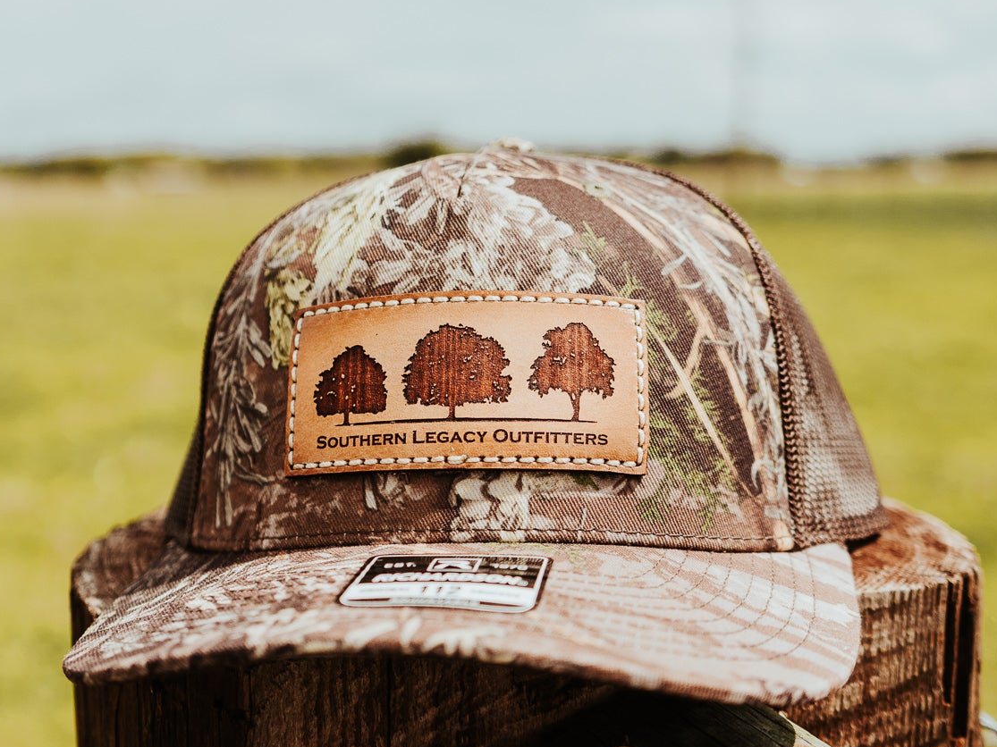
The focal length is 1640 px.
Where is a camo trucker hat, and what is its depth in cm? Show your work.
Pixel: (511, 443)
Endpoints: (192, 443), (862, 443)
Span in the image = 862 − 192 = 670 px
Real span ≈ 17.6 cm
Depth = focal length × real span ÷ span in the image = 1640 × 17.6 ÷ 670 = 43.1 cm
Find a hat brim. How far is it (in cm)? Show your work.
Pixel: (563, 630)
Endpoints: (97, 619), (855, 619)
Span in the image = 855 − 97 = 758 px
Real span ≈ 16.9 cm
Depth = focal length × real span ÷ span in the image = 1640 × 16.9 ÷ 758 = 36.6 cm
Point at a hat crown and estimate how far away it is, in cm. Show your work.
Pixel: (538, 240)
Endpoints: (208, 350), (840, 389)
Span in the image = √((840 − 208)² + (389 − 350)²) = 633 px
Real span ≈ 17.4 cm
Depth = focal length × real span ÷ span in the image = 1640 × 17.4 ÷ 633 = 45.1 cm
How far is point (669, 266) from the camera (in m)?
0.45
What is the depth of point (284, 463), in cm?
44.3
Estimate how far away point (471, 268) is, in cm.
44.7
